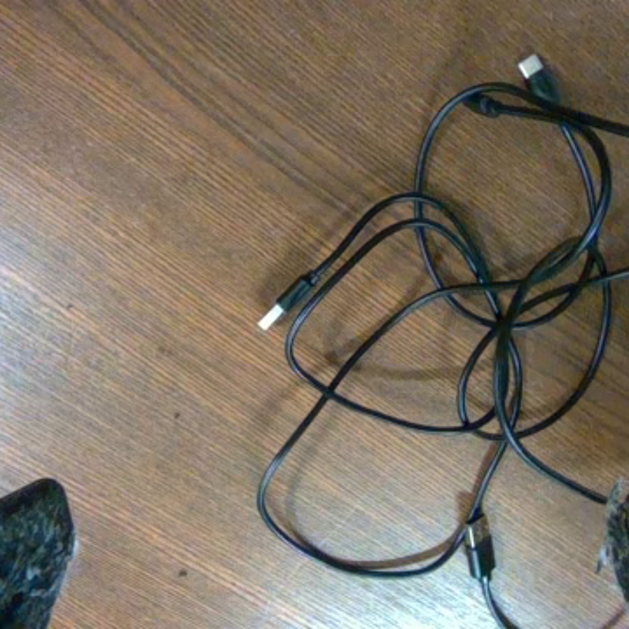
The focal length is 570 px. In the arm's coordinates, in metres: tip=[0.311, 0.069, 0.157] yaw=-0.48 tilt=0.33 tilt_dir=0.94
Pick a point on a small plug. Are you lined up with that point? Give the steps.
Small plug: pixel (297, 289)
Going straight down, the gripper lands at: (335, 342)
Offset right in the picture ≈ -0.017 m
Offset up in the picture ≈ 0.025 m
Picture right, in the arm's axes = (cos(yaw), sin(yaw)) = (cos(-0.48), sin(-0.48)) = (0.887, -0.462)
Picture up, in the arm's axes = (-sin(yaw), cos(yaw)) = (0.462, 0.887)
Move = offset right * picture right + offset up * picture up = -0.017 * (0.887, -0.462) + 0.025 * (0.462, 0.887) = (-0.004, 0.030) m
Goal = tip + move = (0.311, 0.069) + (-0.004, 0.030) = (0.307, 0.099) m
Length of the move = sqrt((-0.004)^2 + 0.030^2) = 0.030 m
Lined up (within 0.02 m)? 0.030 >= 0.02, so no
